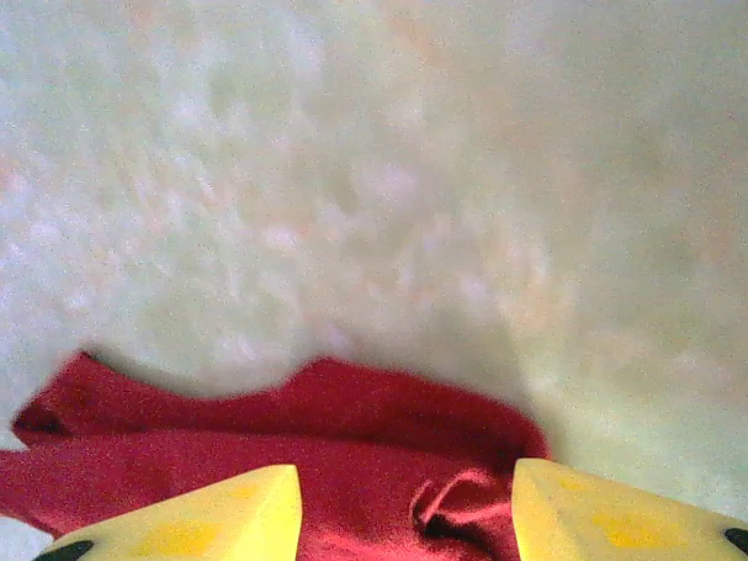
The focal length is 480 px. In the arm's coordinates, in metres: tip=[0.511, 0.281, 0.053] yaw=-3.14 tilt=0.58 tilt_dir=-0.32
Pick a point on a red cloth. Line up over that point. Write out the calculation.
Red cloth: pixel (403, 459)
Where the gripper would land: (474, 413)
Gap right in the image ≈ -0.016 m
Gap up in the image ≈ -0.013 m
Image right, in the arm's axes = (cos(yaw), sin(yaw)) = (cos(-3.14), sin(-3.14)) = (-1.000, -0.002)
Image up, in the arm's axes = (-sin(yaw), cos(yaw)) = (0.002, -1.000)
Move = gap right × image right + gap up × image up = -0.016 × (-1.000, -0.002) + (-0.013) × (0.002, -1.000) = (0.016, 0.013) m
Goal = tip + move = (0.511, 0.281) + (0.016, 0.013) = (0.527, 0.294) m
Length of the move = √(0.016² + 0.013²) = 0.021 m
Lined up before moving (within 0.02 m)? 0.021 ≥ 0.02, so no
